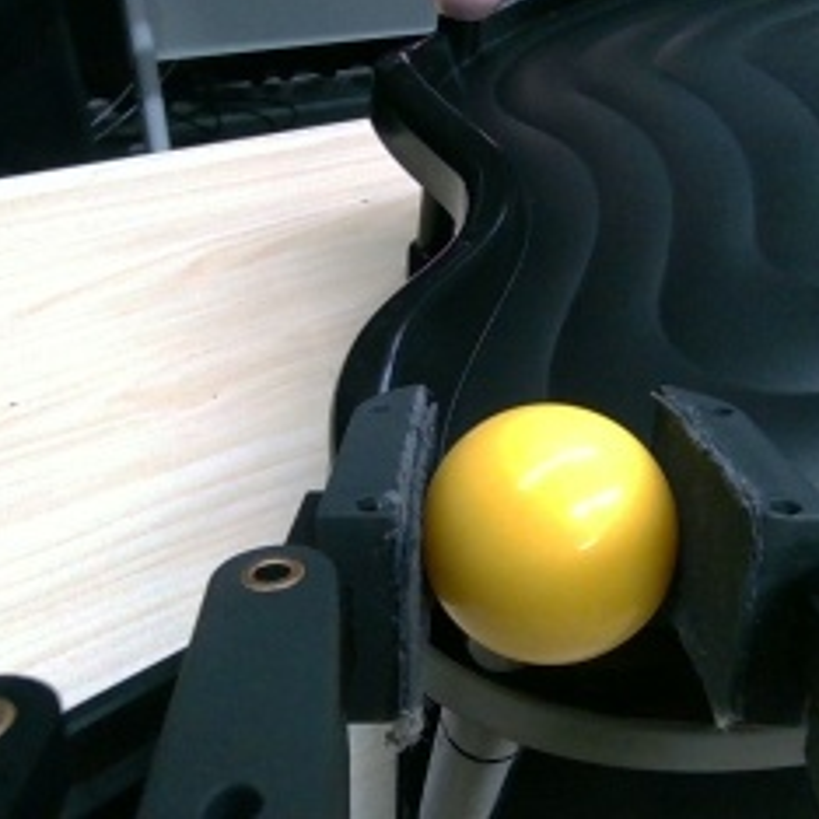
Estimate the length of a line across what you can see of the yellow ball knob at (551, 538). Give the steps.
Physical size ≈ 3.1 cm
Opposite edges: (551, 404), (551, 663)
Apparent size = 663 - 404 = 259 px
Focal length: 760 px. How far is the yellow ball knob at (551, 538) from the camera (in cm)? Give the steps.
Distance from the camera = focal length × physical size / apparent size = 760 × 3.1 / 259 = 9.1 cm
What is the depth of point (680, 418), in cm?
9.5
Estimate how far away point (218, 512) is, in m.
0.248
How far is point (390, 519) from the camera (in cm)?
7.3
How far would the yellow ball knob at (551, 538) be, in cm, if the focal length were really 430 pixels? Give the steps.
Distance from the camera = focal length × physical size / apparent size = 430 × 3.1 / 259 = 5.1 cm
